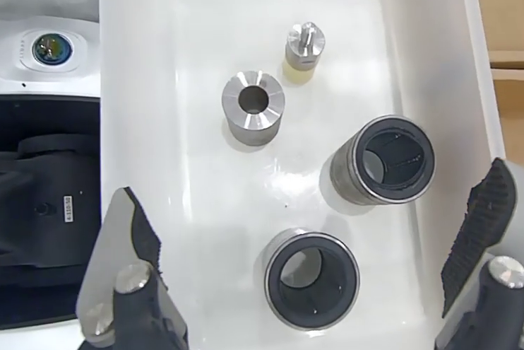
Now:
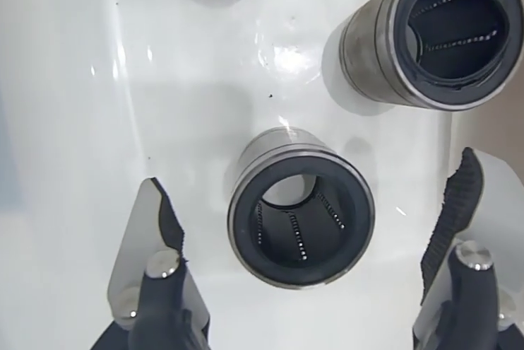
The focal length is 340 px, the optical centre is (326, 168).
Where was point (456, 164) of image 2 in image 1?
[425, 246]
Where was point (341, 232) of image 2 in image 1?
[339, 292]
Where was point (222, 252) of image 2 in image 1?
[256, 329]
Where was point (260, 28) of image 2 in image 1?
[278, 164]
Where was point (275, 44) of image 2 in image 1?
[288, 172]
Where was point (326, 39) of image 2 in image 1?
[321, 168]
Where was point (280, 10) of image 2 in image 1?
[290, 152]
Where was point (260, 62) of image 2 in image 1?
[278, 185]
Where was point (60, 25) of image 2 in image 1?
[151, 170]
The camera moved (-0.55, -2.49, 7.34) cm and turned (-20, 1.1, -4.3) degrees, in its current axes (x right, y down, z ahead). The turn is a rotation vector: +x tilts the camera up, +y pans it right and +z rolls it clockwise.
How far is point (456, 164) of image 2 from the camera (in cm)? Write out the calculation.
In image 1: (425, 246)
Lens distortion: small
With the camera's turn undone = (425, 246) rotated by (20, -1.1, 4.3) degrees = (414, 133)
Disparity in x = 414 − 456 = -42 px
Pixels from centre = 414 − 326 = 88 px
Depth = (focal length × move right − pixels from centre × move ahead) ÷ disparity = (340 × (-0.55) − 88 × 7.34) ÷ (-42) = (-187 − 645.92) ÷ (-42) = -832.92 ÷ (-42) = 19.8 cm
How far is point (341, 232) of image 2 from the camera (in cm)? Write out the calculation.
In image 1: (339, 292)
Lens distortion: small
With the camera's turn undone = (339, 292) rotated by (20, -1.1, 4.3) degrees = (327, 169)
Disparity in y = 169 − 232 = -63 px
Pixels from centre = 169 − 168 = 1 px
Depth = (focal length × move down − pixels from centre × move ahead) ÷ disparity = (340 × (-2.49) − 1 × 7.34) ÷ (-63) = (-846.6 − 7.34) ÷ (-63) = -853.94 ÷ (-63) = 13.6 cm
